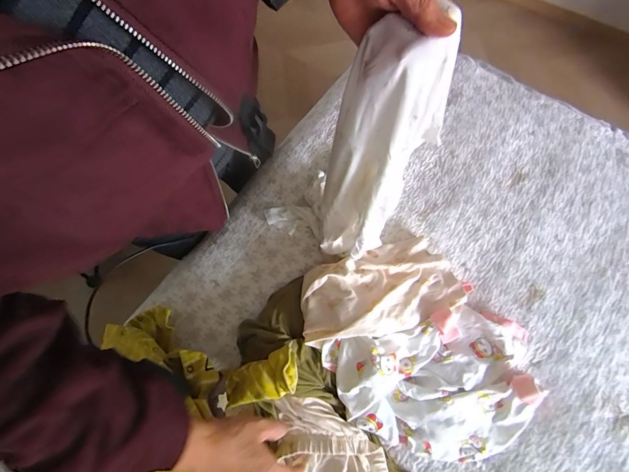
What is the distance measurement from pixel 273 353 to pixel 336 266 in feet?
0.551

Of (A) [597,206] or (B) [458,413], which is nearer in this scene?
(B) [458,413]

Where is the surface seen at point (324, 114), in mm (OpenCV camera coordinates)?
(23, -278, 708)

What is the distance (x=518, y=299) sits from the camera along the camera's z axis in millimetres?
566

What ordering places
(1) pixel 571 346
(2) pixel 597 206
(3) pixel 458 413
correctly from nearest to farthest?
(3) pixel 458 413 → (1) pixel 571 346 → (2) pixel 597 206

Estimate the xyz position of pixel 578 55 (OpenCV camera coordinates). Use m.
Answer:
(1.322, -0.908, 1.579)

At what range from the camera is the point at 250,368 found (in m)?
0.465

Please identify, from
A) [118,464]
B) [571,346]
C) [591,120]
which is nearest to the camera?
[118,464]

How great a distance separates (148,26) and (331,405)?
0.513 metres

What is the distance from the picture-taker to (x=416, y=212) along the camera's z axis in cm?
61.9

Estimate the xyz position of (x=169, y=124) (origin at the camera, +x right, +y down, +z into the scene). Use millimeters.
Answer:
(-91, -70, 193)

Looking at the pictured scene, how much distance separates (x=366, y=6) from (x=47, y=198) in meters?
0.272

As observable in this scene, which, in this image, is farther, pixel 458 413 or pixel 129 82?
pixel 458 413

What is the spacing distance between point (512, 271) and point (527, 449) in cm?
28.1

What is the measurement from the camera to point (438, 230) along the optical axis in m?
0.609

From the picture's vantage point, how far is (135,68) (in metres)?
0.160

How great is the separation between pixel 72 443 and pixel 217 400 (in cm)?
19.8

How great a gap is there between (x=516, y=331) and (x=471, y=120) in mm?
442

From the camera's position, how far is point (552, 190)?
0.631m

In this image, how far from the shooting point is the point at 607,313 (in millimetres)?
556

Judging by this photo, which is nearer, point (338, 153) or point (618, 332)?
point (338, 153)

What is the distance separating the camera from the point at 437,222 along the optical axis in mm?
611

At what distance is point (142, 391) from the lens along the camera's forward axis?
0.983 feet
